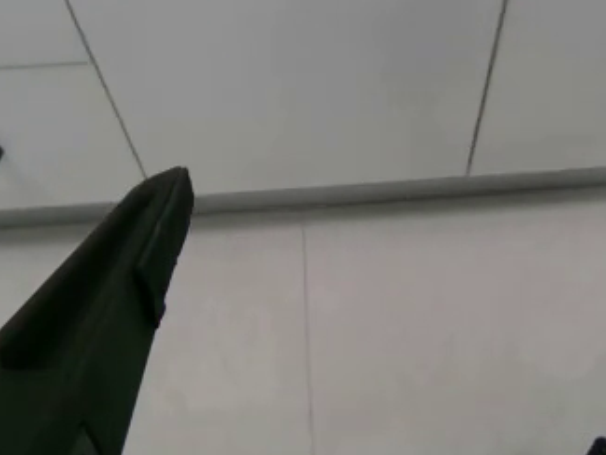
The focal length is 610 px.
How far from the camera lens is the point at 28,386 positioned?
8.3 cm

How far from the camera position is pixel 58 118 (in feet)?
2.100

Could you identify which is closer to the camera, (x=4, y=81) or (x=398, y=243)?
(x=4, y=81)

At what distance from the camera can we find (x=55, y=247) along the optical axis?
0.840 meters

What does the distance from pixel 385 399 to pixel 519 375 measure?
0.519ft

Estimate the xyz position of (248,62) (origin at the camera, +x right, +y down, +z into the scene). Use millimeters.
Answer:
(-49, -155, 585)

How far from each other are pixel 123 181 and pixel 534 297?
0.508m

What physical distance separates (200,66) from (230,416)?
371 mm

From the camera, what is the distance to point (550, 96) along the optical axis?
0.614 metres

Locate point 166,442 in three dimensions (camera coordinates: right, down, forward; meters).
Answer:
(-0.142, 0.229, 0.675)

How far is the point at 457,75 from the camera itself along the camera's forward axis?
59.3cm

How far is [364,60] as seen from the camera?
1.905 ft

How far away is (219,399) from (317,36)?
0.405m

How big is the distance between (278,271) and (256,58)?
0.299 m

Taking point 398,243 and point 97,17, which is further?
point 398,243

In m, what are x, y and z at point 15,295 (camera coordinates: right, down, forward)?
(-0.349, 0.084, 0.804)

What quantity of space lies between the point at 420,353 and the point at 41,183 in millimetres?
467

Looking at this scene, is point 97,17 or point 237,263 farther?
point 237,263

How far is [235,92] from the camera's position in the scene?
61.1 cm

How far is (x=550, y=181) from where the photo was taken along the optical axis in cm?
81.5

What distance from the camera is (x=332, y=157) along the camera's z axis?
2.249 ft
